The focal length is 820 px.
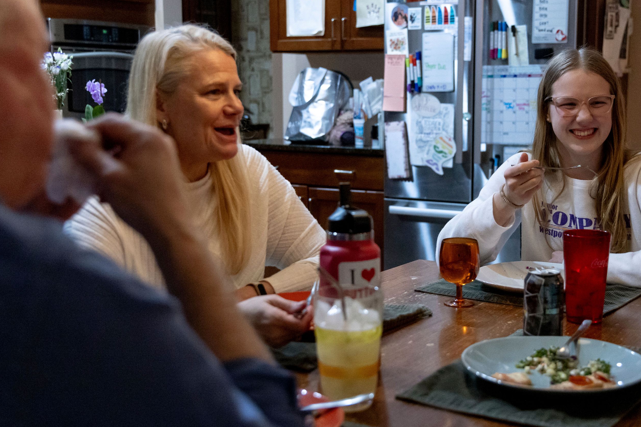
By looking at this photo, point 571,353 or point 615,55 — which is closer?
point 571,353

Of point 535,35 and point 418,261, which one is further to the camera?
point 535,35

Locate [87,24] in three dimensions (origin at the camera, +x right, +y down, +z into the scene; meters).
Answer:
(-1.35, -1.10, 4.91)

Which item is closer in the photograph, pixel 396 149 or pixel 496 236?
pixel 496 236

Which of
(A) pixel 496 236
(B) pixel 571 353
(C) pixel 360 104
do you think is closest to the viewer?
(B) pixel 571 353

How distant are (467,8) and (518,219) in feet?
5.72

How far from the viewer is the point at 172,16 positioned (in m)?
5.46

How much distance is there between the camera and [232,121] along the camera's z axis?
177 cm

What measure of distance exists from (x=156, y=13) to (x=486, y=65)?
8.77ft

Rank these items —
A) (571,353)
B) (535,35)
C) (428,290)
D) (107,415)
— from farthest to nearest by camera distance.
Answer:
(535,35) > (428,290) > (571,353) > (107,415)

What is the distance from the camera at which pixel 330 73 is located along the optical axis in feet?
15.1

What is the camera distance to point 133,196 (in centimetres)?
76

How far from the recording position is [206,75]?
175 cm

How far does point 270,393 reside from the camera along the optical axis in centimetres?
67

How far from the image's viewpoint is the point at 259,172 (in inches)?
76.9

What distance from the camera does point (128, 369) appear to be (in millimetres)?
557

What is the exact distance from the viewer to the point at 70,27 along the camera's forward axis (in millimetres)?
4815

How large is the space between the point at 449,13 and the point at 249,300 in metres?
2.62

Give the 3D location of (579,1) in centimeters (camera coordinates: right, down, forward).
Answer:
(108, -89, 341)

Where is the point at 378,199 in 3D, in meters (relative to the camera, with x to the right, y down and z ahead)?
(0.29, -0.07, 4.02)

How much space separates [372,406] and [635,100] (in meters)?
3.31

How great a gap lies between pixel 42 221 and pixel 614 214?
1.62 m

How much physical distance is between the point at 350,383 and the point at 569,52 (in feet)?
4.64
